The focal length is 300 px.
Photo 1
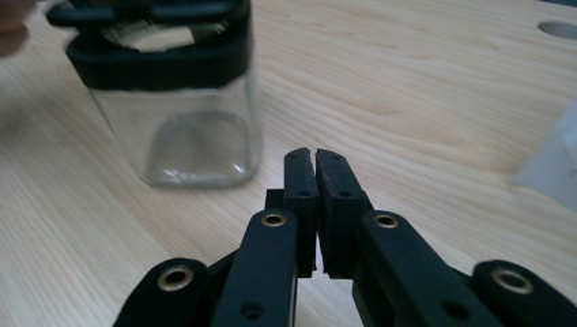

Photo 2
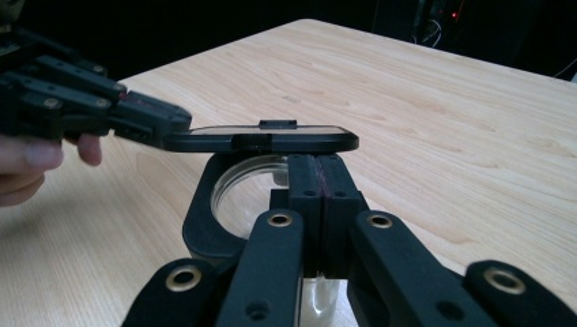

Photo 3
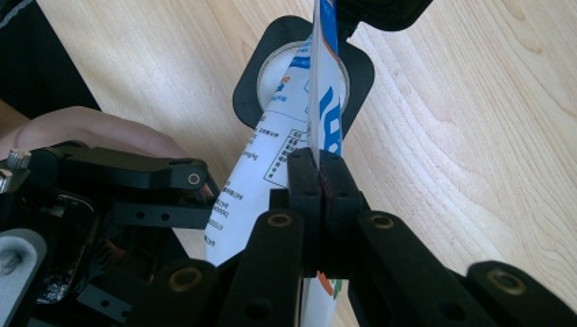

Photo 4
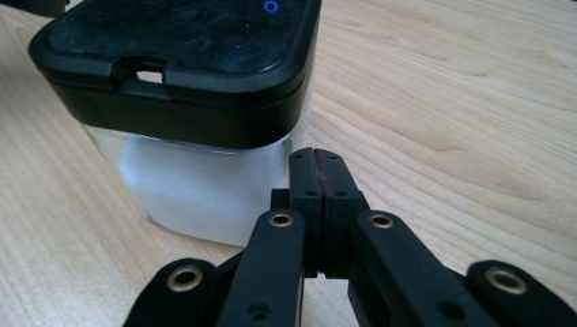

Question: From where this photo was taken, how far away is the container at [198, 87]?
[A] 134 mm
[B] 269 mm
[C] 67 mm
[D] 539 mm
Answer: C

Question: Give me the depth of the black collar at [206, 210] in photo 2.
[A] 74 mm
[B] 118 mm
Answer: B

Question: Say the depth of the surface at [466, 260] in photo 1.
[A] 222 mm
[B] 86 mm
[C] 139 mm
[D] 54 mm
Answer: C

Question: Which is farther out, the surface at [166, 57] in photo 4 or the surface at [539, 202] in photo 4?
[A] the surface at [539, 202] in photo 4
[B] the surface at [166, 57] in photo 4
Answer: A

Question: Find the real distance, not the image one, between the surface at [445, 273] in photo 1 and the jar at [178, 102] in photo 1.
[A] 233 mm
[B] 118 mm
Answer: B

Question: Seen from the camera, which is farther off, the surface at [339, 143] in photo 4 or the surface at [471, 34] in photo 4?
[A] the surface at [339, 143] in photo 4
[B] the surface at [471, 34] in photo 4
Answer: B

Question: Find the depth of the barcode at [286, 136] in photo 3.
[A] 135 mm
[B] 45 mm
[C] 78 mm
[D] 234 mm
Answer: A

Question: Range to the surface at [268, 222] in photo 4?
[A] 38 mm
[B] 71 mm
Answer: B

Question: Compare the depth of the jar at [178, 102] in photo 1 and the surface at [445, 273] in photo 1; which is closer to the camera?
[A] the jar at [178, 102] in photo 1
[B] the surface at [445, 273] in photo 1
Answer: B

